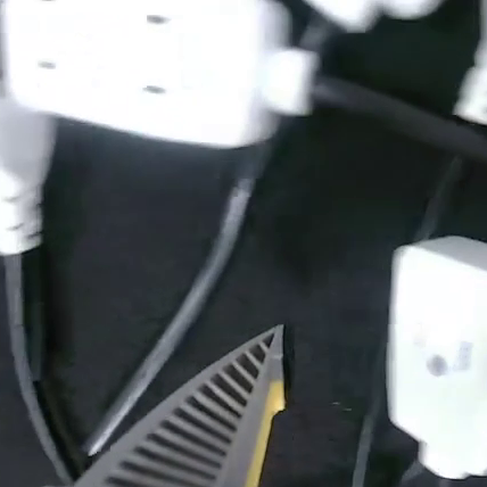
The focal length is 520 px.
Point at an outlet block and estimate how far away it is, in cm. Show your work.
Location: (135, 65)
Edge pixels: (2, 72), (310, 72)
Size in pixels = 310 - 2 = 308 px
Real size: about 6.3 cm
Depth = focal length * real size / size in pixels = 520 * 6.3 / 308 = 10.6 cm
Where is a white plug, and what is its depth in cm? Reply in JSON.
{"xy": [10, 167], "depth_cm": 11.3}
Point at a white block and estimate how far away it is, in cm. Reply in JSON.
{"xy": [472, 349], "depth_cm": 11.0}
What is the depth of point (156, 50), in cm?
9.7
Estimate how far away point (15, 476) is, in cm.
16.1
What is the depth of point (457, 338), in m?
0.112
